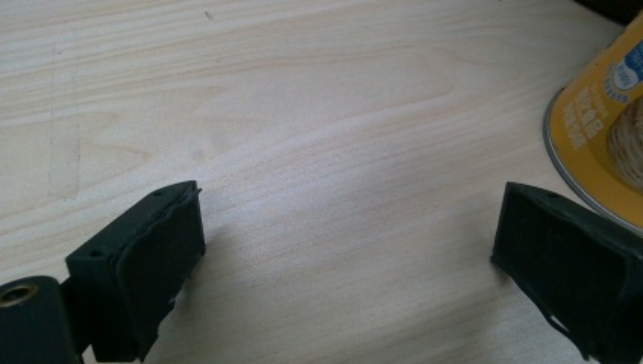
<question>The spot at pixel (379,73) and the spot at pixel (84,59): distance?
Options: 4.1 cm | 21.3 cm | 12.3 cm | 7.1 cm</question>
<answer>12.3 cm</answer>
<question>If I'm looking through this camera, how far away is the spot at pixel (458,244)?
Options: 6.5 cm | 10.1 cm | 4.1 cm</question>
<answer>10.1 cm</answer>
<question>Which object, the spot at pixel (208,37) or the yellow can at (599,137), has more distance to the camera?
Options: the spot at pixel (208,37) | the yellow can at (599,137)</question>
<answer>the spot at pixel (208,37)</answer>
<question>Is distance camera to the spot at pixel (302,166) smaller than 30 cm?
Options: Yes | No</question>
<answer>Yes</answer>
